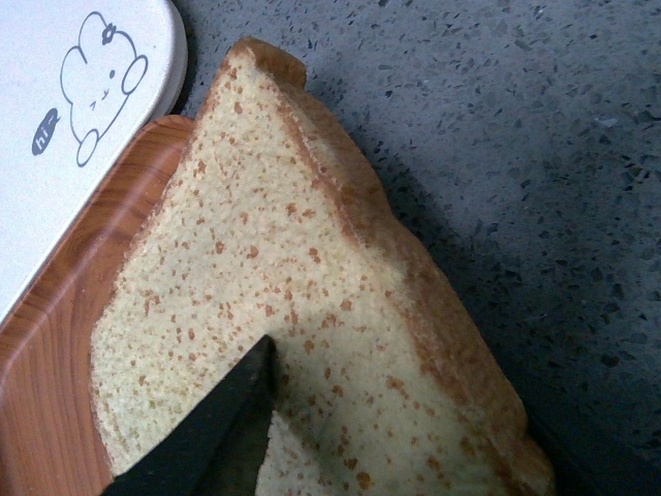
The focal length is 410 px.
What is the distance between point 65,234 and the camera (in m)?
0.18

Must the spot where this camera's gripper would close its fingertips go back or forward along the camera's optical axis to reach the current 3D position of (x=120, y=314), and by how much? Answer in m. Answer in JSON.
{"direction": "forward", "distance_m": 0.030}

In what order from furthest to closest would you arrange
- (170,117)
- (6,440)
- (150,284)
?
(6,440)
(170,117)
(150,284)

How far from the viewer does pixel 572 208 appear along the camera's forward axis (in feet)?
0.31

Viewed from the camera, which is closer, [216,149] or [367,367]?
[367,367]

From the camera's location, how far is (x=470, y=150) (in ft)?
0.35

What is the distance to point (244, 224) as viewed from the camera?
96 millimetres

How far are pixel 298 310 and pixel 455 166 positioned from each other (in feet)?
0.19

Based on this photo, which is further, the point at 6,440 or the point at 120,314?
the point at 6,440

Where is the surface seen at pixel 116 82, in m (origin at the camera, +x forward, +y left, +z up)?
(0.194, 0.102, 0.081)

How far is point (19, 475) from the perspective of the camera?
205mm

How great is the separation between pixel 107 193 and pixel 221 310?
10.6cm

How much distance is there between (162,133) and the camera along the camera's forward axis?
156mm

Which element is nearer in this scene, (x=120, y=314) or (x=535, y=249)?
(x=535, y=249)

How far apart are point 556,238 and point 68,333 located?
0.20 metres

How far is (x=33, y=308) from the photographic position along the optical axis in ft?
0.67

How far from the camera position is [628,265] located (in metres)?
0.09

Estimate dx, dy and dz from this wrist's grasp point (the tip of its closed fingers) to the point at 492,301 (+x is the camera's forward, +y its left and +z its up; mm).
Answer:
(0, -32, 11)

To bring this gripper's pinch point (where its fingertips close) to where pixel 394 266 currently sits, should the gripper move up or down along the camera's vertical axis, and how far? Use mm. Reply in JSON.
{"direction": "up", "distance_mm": 20}

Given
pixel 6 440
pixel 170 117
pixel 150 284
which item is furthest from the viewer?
pixel 6 440

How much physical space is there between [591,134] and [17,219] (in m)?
0.28

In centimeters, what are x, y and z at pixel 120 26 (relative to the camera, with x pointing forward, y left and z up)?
(19.6, 10.1, 10.9)

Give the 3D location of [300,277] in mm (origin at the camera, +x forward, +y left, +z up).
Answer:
(86, 6, -5)

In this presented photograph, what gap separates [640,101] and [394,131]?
0.06 meters

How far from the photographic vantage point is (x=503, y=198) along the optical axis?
0.334 ft

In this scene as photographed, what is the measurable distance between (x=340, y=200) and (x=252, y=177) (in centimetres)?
2.7

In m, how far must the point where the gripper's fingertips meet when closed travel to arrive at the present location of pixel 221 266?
0.04
